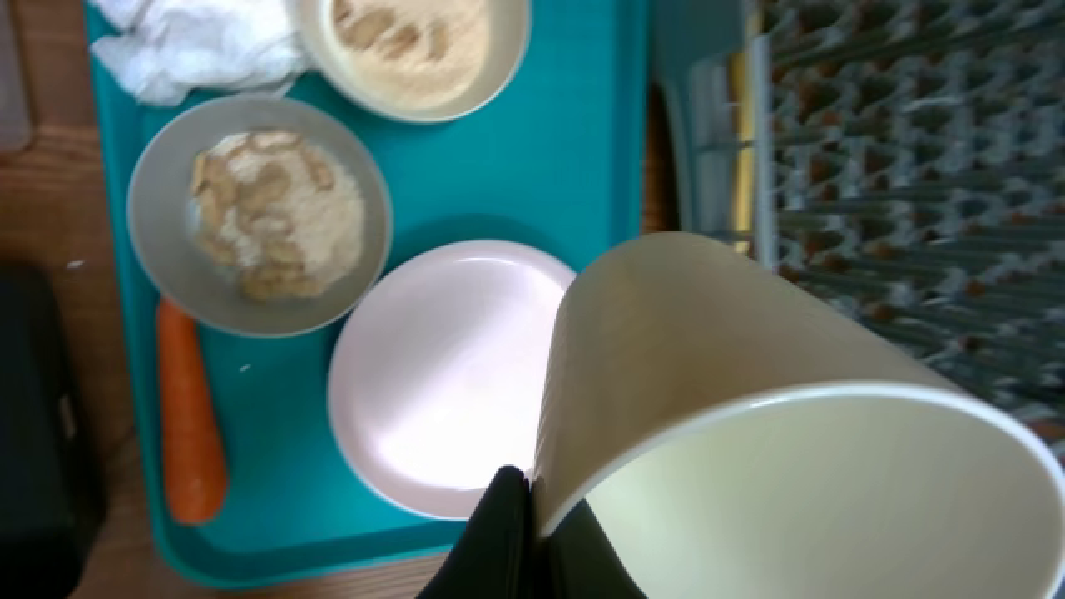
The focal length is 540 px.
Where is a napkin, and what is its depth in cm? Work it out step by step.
Pixel: (220, 44)
Opposite edges: (94, 53), (303, 53)
Size in the image = 303 - 94 = 209 px
Real size ~ 9.8 cm
Depth = focal length * real size / size in the image = 540 * 9.8 / 209 = 25.3 cm
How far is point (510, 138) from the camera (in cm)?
34.3
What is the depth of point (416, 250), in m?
0.338
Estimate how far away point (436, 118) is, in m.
0.290
